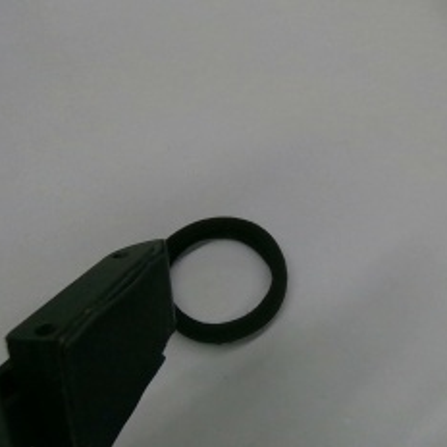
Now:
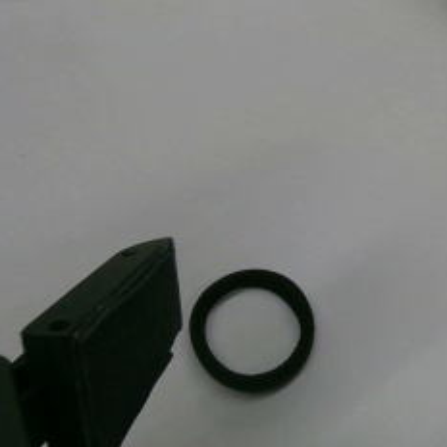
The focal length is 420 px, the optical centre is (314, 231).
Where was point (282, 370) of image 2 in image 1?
[251, 318]
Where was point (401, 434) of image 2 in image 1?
[384, 381]
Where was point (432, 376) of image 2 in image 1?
[416, 321]
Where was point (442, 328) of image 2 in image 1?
[425, 273]
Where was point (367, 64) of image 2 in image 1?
[340, 23]
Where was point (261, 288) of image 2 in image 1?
[229, 238]
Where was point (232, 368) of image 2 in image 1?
[197, 318]
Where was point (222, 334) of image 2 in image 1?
[187, 284]
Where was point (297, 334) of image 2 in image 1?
[268, 281]
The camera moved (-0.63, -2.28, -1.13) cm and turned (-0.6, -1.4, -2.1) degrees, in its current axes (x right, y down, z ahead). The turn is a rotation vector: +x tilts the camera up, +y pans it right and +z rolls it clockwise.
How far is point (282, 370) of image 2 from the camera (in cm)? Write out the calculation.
Match in image 1: (251, 318)
Lens distortion: small
Corrected for the turn = (251, 318) rotated by (0.6, 1.4, 2.1) degrees = (259, 311)
Disparity in y = 311 - 370 = -59 px
Pixels from centre = 311 - 231 = 80 px
Depth = (focal length × move down - pixels from centre × move ahead) / disparity = (420 × (-2.28) - 80 × (-1.13)) / (-59) = (-957.6 - (-90.4)) / (-59) = -867.2 / (-59) = 14.7 cm
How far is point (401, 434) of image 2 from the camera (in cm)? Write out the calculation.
Match in image 1: (384, 381)
Lens distortion: small
Corrected for the turn = (384, 381) rotated by (0.6, 1.4, 2.1) degrees = (389, 379)
Disparity in y = 379 - 434 = -55 px
Pixels from centre = 379 - 231 = 148 px
Depth = (focal length × move down - pixels from centre × move ahead) / disparity = (420 × (-2.28) - 148 × (-1.13)) / (-55) = (-957.6 - (-167.24)) / (-55) = -790.36 / (-55) = 14.4 cm
